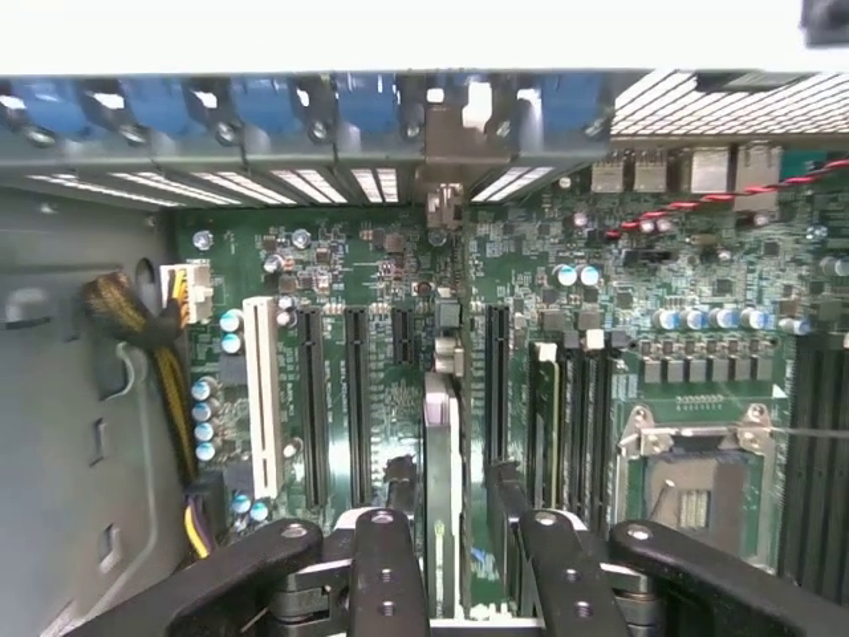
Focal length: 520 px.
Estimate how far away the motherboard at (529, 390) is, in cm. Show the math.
Physical size ≈ 27.1 cm
Edges: (195, 429), (792, 361)
Size in the image = √((792 − 195)² + (429 − 361)²) = 601 px
Distance from the camera = focal length × physical size / size in the image = 520 × 27.1 / 601 = 23.4 cm
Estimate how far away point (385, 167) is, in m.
0.128
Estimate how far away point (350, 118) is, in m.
0.107
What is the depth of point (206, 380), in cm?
22.6
